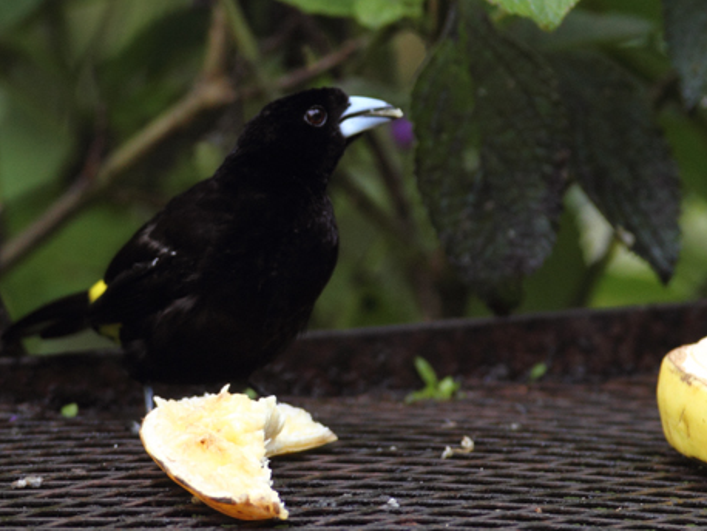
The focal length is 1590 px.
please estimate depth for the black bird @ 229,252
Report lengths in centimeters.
about 61.5 centimeters
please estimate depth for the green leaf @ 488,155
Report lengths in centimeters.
about 66.6 centimeters
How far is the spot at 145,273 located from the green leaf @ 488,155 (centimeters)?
about 14.9 centimeters
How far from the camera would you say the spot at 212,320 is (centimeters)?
about 61.1 centimeters
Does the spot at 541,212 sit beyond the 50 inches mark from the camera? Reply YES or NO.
NO
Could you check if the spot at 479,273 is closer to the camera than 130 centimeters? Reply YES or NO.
YES
